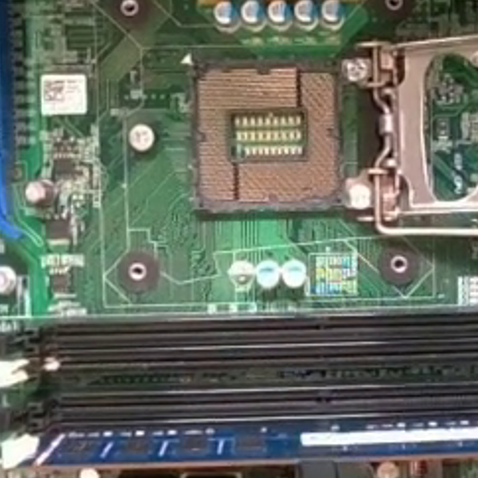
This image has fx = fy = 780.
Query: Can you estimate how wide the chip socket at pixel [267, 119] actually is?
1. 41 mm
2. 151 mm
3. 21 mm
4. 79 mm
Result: 1. 41 mm
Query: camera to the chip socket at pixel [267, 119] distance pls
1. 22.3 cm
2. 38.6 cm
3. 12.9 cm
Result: 1. 22.3 cm
